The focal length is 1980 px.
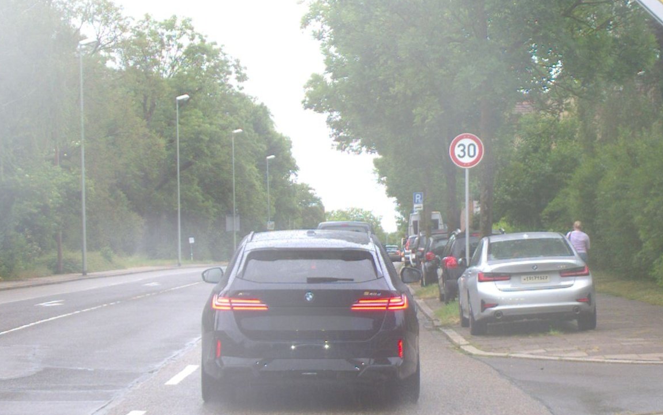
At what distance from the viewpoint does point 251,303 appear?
52.4 feet

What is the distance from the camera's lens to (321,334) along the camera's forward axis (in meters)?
15.9

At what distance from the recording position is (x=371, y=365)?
1593 centimetres

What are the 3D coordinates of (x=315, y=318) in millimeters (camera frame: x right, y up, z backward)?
(-126, -885, -15915)

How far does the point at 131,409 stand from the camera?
1588 centimetres

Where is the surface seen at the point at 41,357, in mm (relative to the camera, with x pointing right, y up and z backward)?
(-3234, -1657, -21937)

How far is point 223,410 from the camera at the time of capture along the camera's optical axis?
15849 millimetres

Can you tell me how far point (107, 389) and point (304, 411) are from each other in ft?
8.84

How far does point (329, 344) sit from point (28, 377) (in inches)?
175

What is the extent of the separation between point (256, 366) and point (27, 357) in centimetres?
653

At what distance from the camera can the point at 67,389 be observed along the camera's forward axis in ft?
59.0

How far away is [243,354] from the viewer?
15993 millimetres

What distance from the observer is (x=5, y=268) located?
72675 millimetres

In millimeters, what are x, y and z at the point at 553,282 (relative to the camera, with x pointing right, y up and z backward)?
(3128, -1045, -27787)

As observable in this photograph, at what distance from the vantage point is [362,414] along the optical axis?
622 inches
